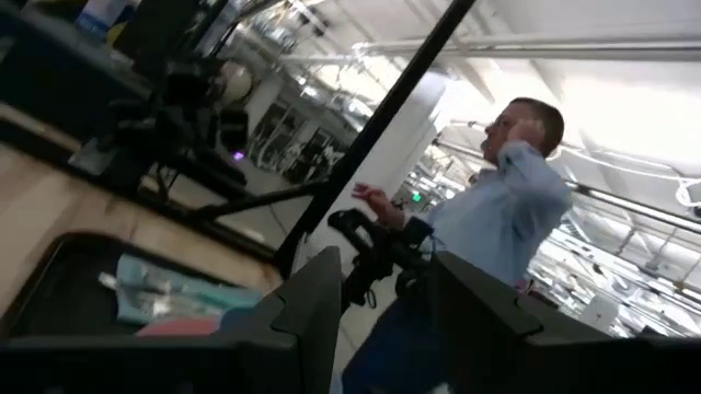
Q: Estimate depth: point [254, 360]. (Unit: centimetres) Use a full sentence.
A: From the lens, point [254, 360] is about 3.7 centimetres away.
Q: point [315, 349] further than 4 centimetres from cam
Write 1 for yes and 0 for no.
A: 1
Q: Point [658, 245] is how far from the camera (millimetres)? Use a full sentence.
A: In this image, the depth of point [658, 245] is roughly 4235 millimetres.
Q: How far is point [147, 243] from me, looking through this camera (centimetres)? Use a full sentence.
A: The camera sees point [147, 243] at a depth of 54.3 centimetres.
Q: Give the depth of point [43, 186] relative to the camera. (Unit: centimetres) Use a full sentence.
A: The distance from the camera to point [43, 186] is 49.6 centimetres.
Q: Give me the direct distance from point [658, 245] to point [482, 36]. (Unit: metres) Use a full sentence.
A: The segment joining point [658, 245] and point [482, 36] has a length of 3.429 metres.
